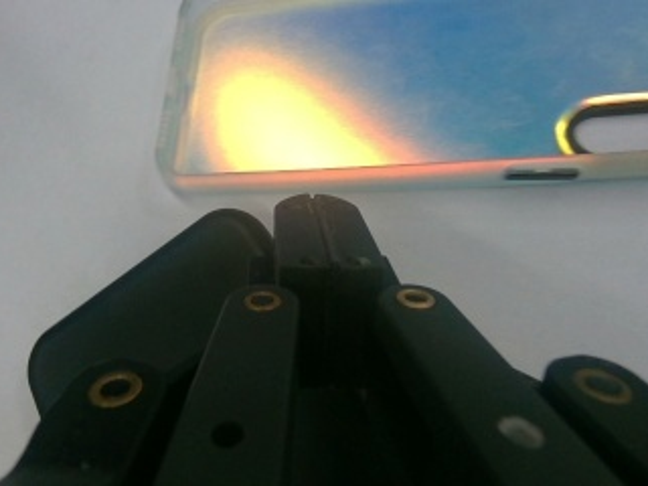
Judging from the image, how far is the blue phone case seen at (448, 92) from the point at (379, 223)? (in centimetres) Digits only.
4.2

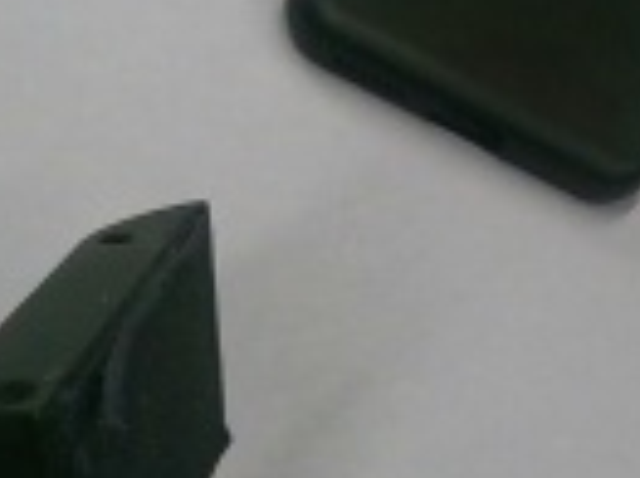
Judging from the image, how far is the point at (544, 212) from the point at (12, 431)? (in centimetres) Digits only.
14.4

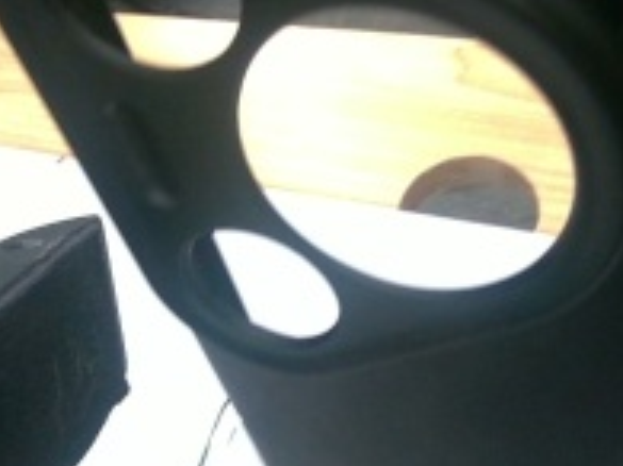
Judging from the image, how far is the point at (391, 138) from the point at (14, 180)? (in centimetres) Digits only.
14.4

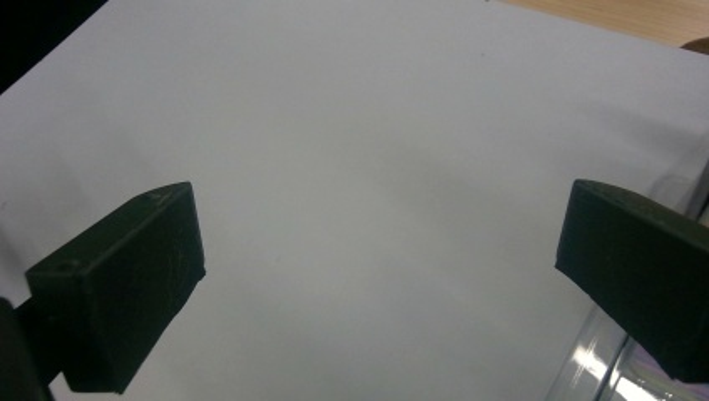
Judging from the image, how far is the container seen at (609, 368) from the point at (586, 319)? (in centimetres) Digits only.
2.1

